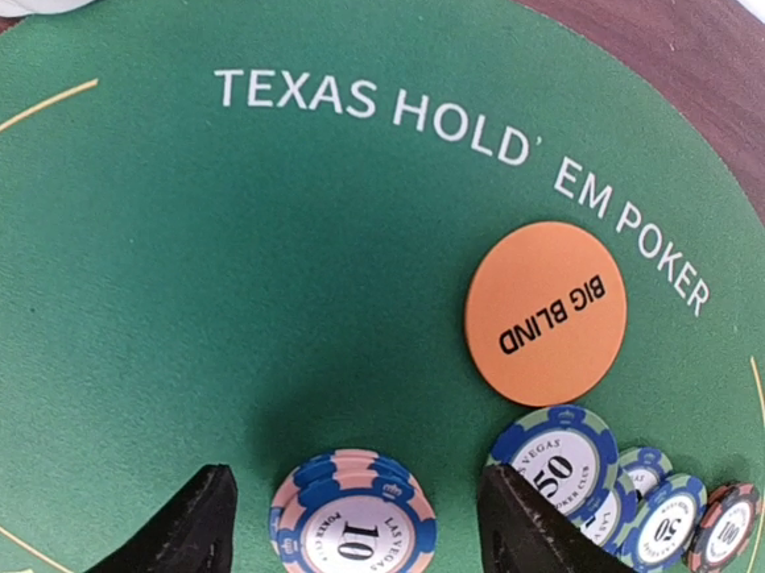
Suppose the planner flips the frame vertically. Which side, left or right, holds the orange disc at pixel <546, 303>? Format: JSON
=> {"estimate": "right"}
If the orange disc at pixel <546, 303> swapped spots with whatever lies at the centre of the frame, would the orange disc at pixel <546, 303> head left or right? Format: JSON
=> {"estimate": "left"}
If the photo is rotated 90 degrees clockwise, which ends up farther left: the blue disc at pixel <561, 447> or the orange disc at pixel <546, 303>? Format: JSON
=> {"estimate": "the blue disc"}
